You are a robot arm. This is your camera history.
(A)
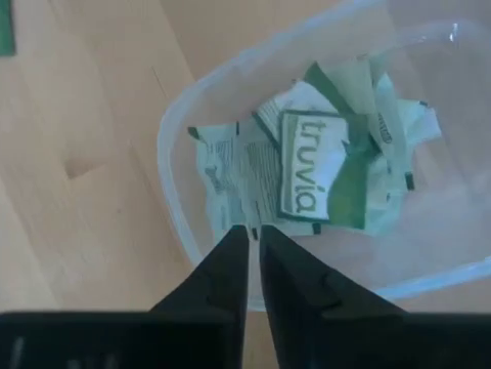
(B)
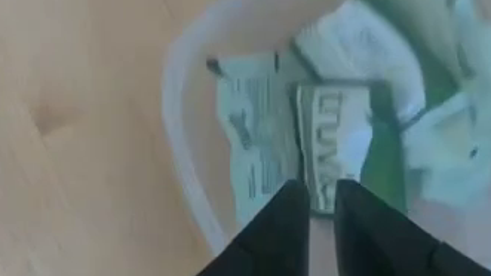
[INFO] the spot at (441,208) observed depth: 6.6 inches
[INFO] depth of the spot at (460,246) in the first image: 6.2 inches
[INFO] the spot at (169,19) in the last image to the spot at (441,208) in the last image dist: 4.9 inches
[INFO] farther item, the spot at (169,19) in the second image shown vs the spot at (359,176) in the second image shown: the spot at (169,19) in the second image shown
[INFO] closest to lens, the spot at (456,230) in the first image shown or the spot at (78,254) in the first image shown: the spot at (456,230) in the first image shown
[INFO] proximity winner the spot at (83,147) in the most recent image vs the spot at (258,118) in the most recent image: the spot at (258,118) in the most recent image
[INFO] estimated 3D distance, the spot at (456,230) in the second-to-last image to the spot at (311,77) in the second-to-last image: 3.8 inches
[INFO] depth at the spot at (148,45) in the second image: 7.6 inches
